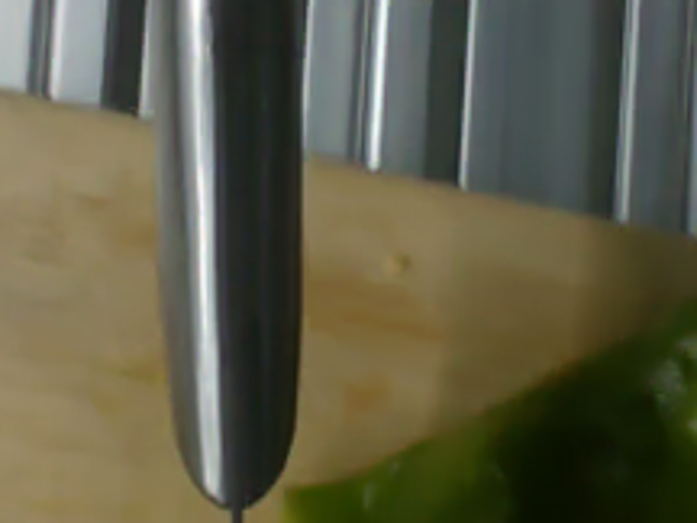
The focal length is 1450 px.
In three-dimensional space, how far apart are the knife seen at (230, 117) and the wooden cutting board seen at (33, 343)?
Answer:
19.3 cm.
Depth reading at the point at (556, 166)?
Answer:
35.5 cm.
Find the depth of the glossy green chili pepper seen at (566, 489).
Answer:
29.7 cm.
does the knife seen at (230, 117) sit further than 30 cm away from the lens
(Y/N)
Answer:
N.
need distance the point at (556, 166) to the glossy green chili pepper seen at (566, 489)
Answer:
9.0 cm.
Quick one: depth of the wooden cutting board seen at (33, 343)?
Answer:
32.8 cm.
